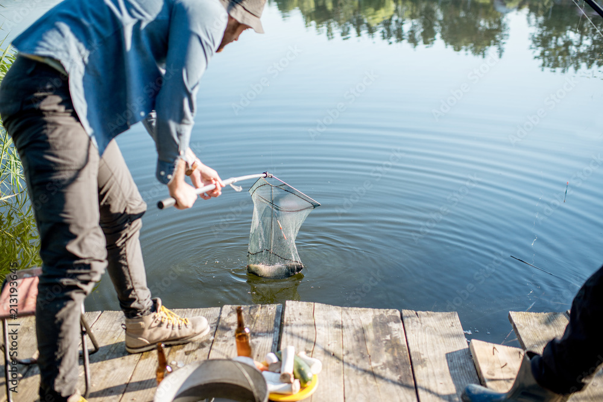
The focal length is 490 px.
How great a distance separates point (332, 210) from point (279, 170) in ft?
4.58

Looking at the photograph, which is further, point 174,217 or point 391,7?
point 391,7

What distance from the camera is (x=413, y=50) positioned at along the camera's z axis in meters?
13.3

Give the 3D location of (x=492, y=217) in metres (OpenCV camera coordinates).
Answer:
(2.15, 0.19, 5.48)

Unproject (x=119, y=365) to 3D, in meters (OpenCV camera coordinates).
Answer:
(-0.93, 0.83, 2.47)

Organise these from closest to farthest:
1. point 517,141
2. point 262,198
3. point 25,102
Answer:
point 25,102 → point 262,198 → point 517,141

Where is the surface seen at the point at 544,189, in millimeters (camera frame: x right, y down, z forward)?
(3019, -142, 6035)

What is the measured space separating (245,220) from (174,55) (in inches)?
145

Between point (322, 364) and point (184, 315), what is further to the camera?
point (184, 315)

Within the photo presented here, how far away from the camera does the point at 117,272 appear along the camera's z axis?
229 centimetres

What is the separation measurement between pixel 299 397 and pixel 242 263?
2532 mm

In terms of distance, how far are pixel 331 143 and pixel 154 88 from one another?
5834 mm

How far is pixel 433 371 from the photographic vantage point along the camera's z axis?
7.94 ft

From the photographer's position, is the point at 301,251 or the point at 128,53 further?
the point at 301,251

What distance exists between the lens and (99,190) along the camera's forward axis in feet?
6.93

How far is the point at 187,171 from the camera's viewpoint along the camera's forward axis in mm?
2611

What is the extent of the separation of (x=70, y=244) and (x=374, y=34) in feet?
49.4

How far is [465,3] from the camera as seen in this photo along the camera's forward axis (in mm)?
18688

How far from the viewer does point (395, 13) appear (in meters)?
18.5

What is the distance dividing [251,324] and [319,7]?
61.6ft

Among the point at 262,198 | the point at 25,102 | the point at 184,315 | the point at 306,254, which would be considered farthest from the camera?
the point at 306,254

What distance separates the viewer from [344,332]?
272 centimetres

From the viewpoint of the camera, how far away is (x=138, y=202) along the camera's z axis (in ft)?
7.66
